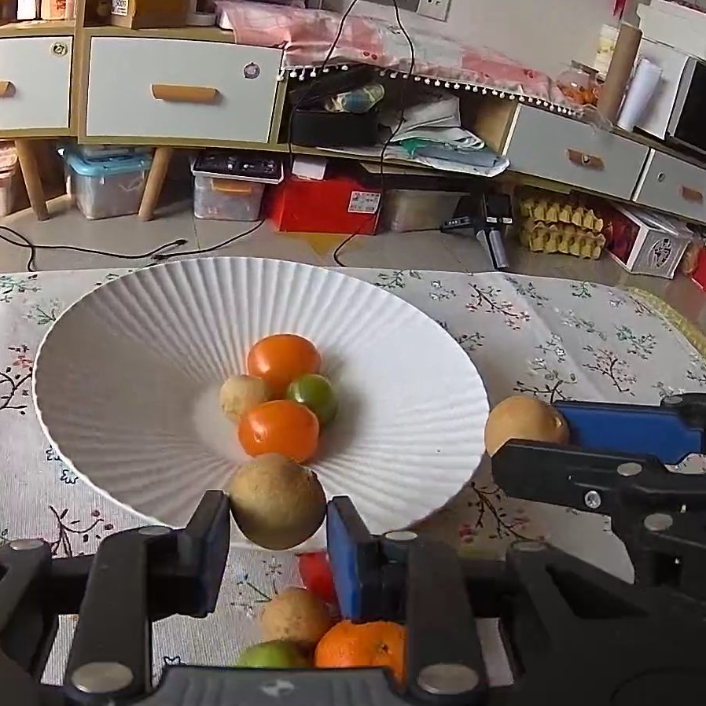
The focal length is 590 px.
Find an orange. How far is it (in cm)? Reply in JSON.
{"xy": [353, 645], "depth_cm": 17.8}
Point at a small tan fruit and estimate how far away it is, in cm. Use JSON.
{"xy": [527, 418], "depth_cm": 16.7}
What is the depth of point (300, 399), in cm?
27.1
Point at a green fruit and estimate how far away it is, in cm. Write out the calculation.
Position in the image: (314, 390)
Opposite edges: (296, 379), (336, 414)
Span in the image = √((336 - 296)² + (414 - 379)²) = 53 px
Actual span ≈ 2.5 cm
Distance from the camera = focal length · actual span / span in the image = 590 · 2.5 / 53 = 27.8 cm
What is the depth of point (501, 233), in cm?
135.6
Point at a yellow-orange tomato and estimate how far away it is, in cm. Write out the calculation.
Position in the image: (283, 425)
Opposite edges: (239, 423), (318, 435)
Span in the image = √((318 - 239)² + (435 - 423)²) = 80 px
Actual span ≈ 3.4 cm
Distance from the camera = focal length · actual span / span in the image = 590 · 3.4 / 80 = 25.1 cm
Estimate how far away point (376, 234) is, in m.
1.281
